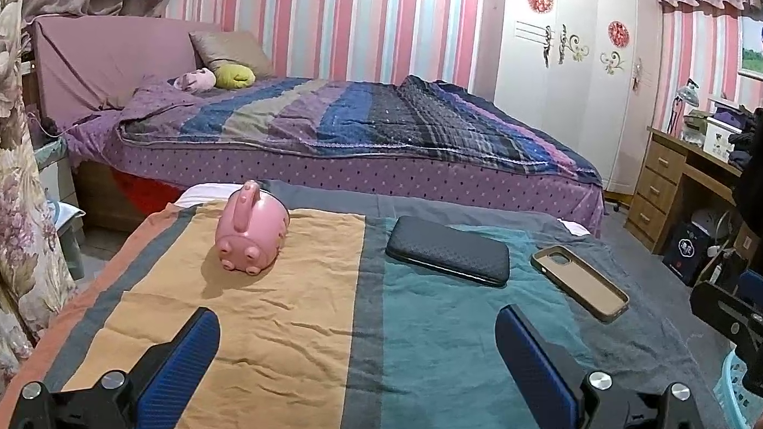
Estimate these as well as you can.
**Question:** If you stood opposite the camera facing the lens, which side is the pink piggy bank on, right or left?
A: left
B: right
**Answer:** B: right

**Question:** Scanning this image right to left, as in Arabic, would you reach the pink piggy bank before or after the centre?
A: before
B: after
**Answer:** B: after

